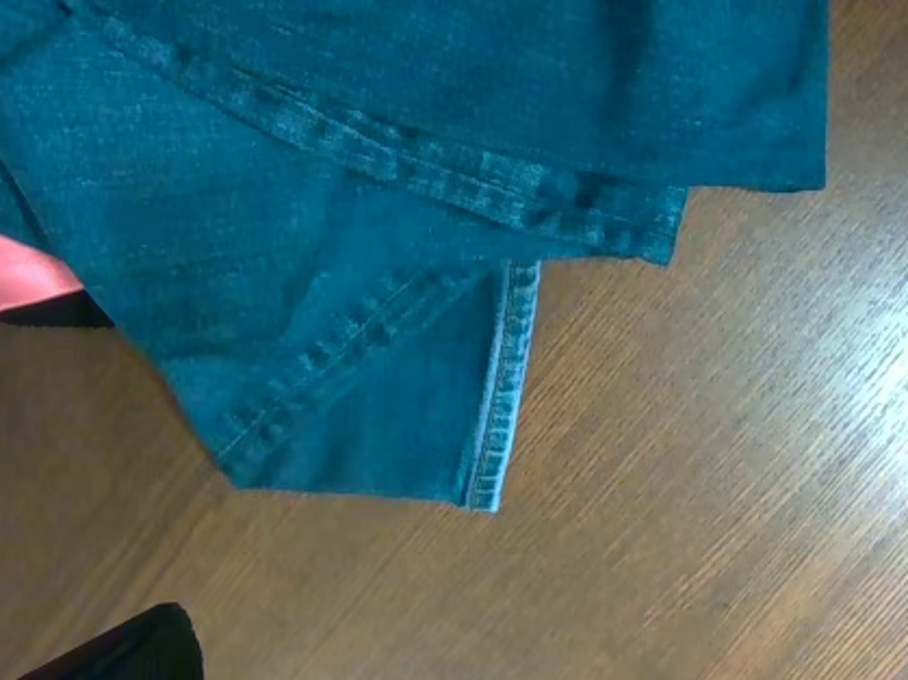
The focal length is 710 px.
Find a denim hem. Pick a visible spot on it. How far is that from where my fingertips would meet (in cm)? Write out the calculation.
Where the fingertips would meet: pixel (531, 645), depth: about 9.5 cm
Denim hem: pixel (523, 271), depth: about 27.6 cm
Ahead = object depth - fingertip depth = 27.6 - 9.5 = 18.1 cm
Right of the fingertips: about -0.4 cm
Down from the fingertips: about -8.0 cm
Straight-line distance = sqrt(ahead^2 + right^2 + down^2) = sqrt(18.1^2 + (-0.4)^2 + (-8.0)^2) = 19.8 cm
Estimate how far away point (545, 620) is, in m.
0.311
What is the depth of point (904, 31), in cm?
26.9
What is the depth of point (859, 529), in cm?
30.4
